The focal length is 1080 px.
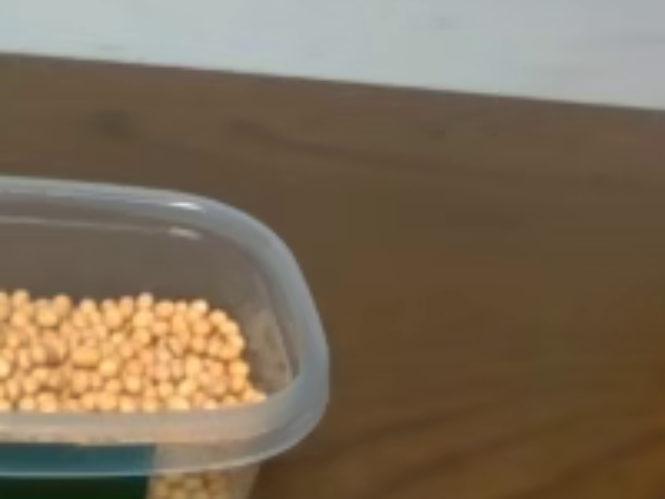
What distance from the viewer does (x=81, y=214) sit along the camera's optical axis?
1.098ft

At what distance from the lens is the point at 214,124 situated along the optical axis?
0.564 m

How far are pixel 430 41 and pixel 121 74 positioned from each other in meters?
0.186

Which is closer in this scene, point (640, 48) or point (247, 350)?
point (247, 350)

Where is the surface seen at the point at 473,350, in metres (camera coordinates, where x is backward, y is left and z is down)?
(-0.434, -0.054, 0.040)

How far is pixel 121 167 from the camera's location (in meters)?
0.505

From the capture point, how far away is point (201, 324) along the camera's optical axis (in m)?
0.334

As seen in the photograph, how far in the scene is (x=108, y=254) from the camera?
340 millimetres

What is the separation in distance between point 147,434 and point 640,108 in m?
0.532

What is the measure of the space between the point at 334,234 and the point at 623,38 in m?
0.291

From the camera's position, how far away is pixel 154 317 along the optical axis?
1.097 ft

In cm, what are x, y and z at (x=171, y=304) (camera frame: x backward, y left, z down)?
(-34.2, 5.2, 1.7)

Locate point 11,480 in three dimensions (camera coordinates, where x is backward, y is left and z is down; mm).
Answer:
(-254, 78, 56)

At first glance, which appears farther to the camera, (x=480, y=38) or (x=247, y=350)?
(x=480, y=38)

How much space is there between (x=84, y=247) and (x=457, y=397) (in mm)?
152

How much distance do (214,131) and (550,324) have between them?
0.657ft

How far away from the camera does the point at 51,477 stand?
0.251 meters

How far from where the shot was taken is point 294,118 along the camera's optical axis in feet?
1.946

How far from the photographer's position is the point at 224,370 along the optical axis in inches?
12.64

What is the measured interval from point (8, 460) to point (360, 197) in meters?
0.303
